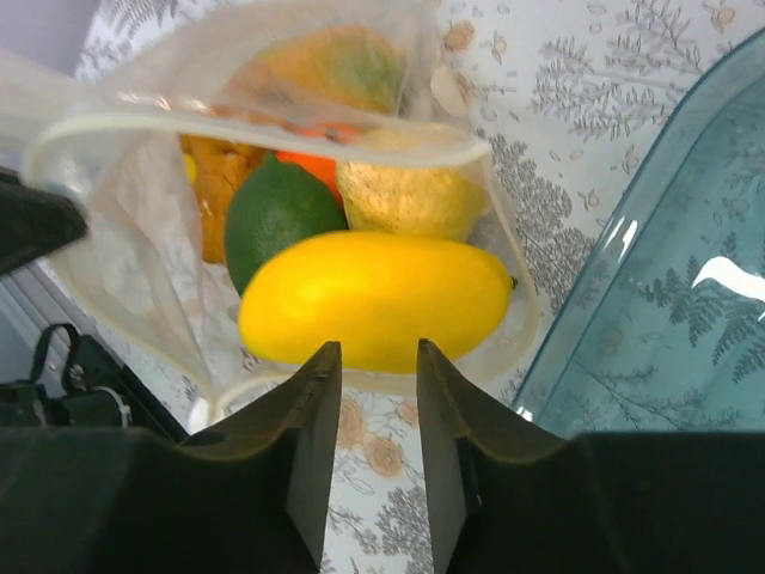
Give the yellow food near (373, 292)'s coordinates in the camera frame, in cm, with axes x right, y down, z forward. (-0.4, 0.0, 17.8)
